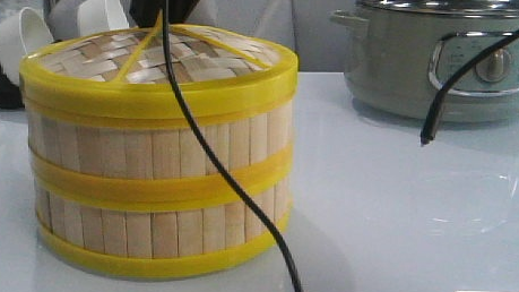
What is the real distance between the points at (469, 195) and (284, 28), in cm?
62.6
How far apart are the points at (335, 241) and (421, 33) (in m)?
0.329
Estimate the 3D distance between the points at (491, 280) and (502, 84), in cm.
32.5
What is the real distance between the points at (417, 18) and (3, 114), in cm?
54.3
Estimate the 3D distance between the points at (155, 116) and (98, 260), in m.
0.119
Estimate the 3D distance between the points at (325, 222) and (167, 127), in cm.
19.2
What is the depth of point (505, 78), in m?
0.633
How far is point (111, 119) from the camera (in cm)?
35.8
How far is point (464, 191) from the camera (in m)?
0.537
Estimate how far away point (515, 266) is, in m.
0.420
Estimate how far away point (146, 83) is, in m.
0.366
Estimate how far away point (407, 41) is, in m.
0.658
